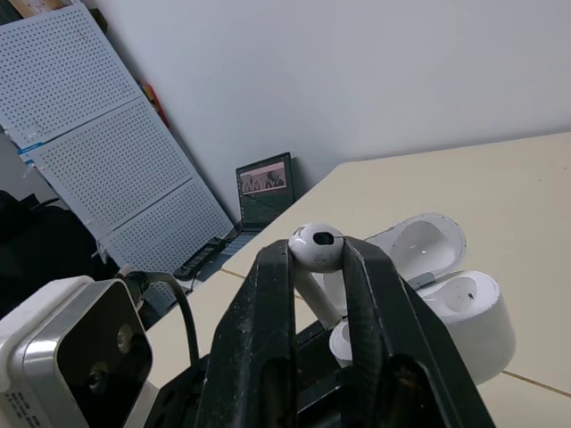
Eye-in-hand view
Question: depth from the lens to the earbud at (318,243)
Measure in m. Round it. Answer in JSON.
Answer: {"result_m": 0.10}

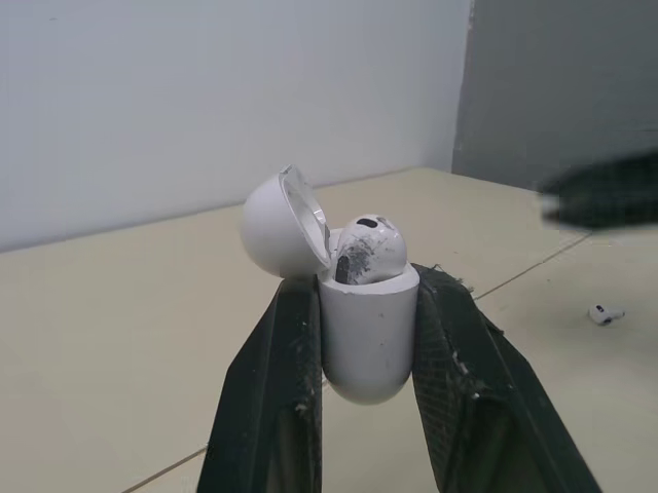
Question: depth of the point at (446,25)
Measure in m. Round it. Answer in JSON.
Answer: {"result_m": 0.81}

